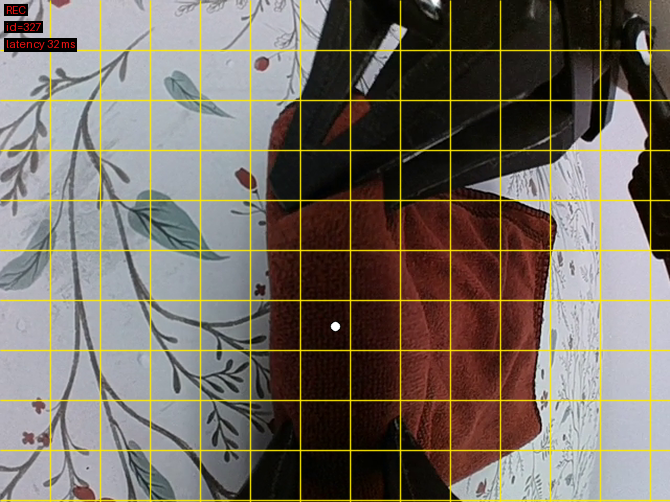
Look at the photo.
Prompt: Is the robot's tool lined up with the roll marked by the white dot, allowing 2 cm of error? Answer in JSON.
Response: {"result": false}

